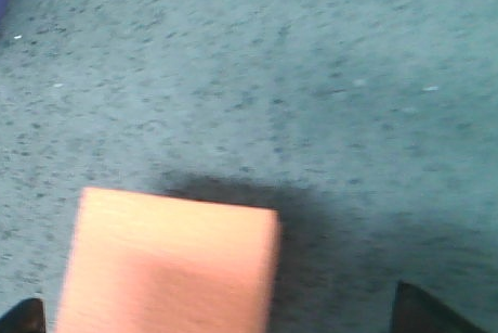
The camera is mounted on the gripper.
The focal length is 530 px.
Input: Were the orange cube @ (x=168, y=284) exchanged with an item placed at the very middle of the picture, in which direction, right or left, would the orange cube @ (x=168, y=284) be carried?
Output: right
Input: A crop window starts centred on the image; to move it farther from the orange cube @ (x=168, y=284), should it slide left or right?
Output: right
